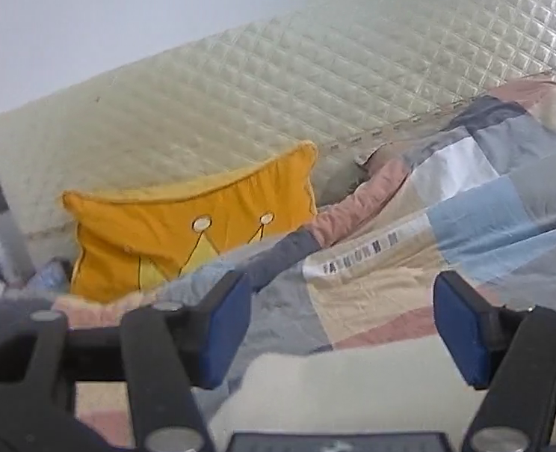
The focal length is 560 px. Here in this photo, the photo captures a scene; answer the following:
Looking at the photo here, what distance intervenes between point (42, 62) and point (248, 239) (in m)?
0.859

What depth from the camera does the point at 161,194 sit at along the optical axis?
136.9 cm

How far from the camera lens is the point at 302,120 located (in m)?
1.384

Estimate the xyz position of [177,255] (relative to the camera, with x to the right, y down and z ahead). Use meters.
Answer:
(-0.227, 0.069, 1.241)

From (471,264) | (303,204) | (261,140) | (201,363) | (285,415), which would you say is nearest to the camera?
(201,363)

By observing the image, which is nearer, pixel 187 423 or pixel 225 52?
pixel 187 423

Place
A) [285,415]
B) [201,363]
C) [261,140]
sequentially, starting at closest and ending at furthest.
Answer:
[201,363]
[285,415]
[261,140]

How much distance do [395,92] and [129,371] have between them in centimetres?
136.7

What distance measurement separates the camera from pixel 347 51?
1.339 m

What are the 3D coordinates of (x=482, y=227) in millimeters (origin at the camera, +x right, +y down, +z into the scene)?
(341, 7, 886)

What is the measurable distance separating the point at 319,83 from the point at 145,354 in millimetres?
1337

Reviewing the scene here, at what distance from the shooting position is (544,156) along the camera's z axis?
0.938m

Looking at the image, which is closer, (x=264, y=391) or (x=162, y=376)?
(x=162, y=376)

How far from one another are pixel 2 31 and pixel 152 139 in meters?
0.628

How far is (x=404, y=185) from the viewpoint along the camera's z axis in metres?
1.064

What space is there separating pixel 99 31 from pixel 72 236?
22.90 inches

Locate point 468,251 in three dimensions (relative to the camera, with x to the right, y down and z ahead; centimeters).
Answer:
(31.0, 4.7, 87.2)

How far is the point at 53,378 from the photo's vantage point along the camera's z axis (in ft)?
0.249

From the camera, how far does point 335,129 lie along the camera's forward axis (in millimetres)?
1386

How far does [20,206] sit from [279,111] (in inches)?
32.06

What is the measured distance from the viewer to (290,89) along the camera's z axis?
4.488ft

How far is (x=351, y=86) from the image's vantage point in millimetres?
1359
